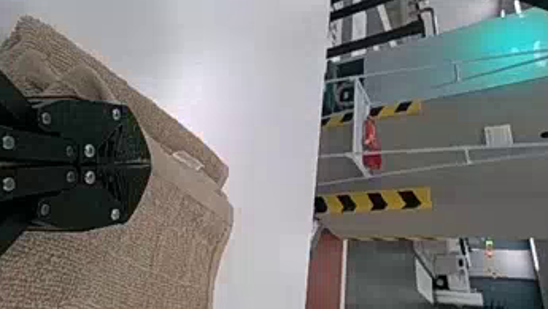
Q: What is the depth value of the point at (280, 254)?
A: approx. 0.41 m
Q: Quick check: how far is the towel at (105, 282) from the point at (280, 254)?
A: approx. 0.24 m
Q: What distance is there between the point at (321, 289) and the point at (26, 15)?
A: approx. 2.57 m
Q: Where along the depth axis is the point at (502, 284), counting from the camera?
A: approx. 10.41 m
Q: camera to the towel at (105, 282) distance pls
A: approx. 0.20 m
